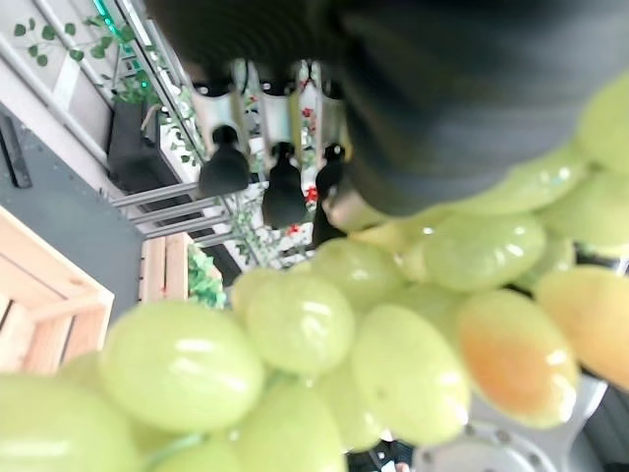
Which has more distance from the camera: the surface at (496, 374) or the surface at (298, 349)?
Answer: the surface at (496, 374)
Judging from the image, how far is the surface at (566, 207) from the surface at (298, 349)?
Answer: roughly 8.1 centimetres
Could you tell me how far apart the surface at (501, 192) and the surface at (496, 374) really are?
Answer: roughly 5.2 centimetres
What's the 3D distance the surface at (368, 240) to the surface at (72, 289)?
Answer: roughly 60.5 centimetres
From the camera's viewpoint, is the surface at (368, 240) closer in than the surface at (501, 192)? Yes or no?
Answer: no
